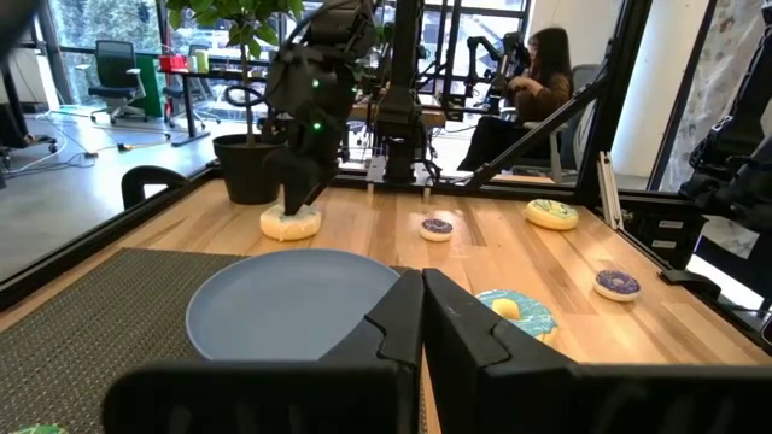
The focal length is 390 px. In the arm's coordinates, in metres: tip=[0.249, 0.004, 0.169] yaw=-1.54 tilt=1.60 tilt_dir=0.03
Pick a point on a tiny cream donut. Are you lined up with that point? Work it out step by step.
Tiny cream donut: pixel (285, 228)
Spot straight below the gripper: below the picture
Gap right in the picture ≈ -0.141 m
Gap up in the picture ≈ 0.391 m
Picture right, in the arm's axes = (cos(yaw), sin(yaw)) = (cos(-1.54), sin(-1.54)) = (0.031, -1.000)
Picture up, in the arm's axes = (-sin(yaw), cos(yaw)) = (1.000, 0.031)
Move = gap right × picture right + gap up × picture up = -0.141 × (0.031, -1.000) + 0.391 × (1.000, 0.031) = (0.387, 0.153) m
Goal = tip + move = (0.249, 0.004) + (0.387, 0.153) = (0.636, 0.157) m
Length of the move = √(0.387² + 0.153²) = 0.416 m
Lined up (within 0.02 m)? 0.416 ≥ 0.02, so no
